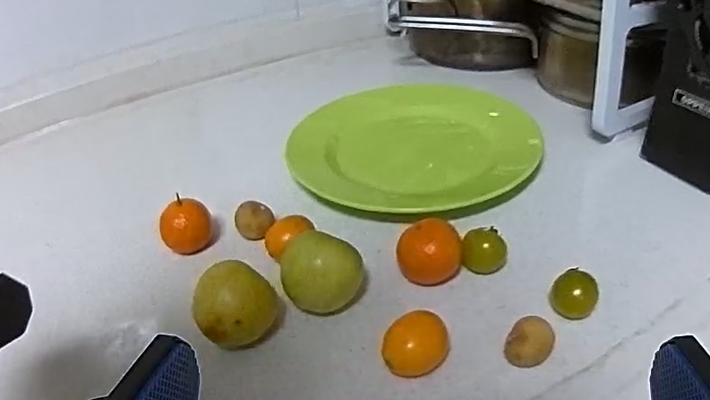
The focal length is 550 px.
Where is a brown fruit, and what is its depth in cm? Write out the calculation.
Position in the image: (528, 340)
Opposite edges: (513, 365), (546, 321)
Size in pixels = sqrt((546 - 513)^2 + (365 - 321)^2) = 55 px
True size: about 2.9 cm
Depth = focal length * true size / size in pixels = 550 * 2.9 / 55 = 29.0 cm
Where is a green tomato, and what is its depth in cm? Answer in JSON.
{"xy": [484, 250], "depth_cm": 34.2}
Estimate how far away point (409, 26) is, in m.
0.587
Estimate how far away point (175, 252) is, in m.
0.374
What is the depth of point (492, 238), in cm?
34.6
